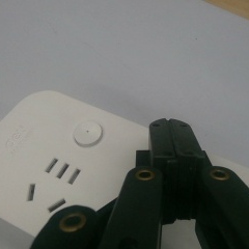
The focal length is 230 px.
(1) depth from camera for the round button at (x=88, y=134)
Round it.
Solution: It's 0.11 m away.
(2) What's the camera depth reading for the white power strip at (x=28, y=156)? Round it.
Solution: Maybe 0.11 m.
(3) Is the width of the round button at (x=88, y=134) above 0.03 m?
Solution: no
